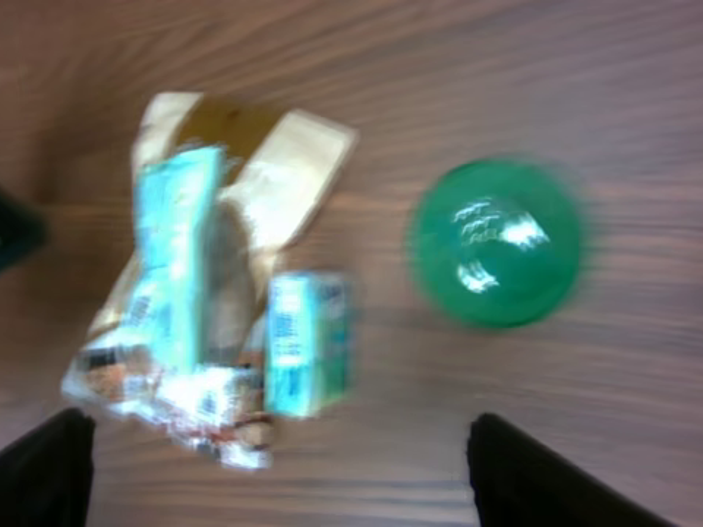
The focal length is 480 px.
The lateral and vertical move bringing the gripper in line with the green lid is 7.4 centimetres right and 0.9 centimetres up.
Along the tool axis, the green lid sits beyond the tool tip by 9.3 centimetres.
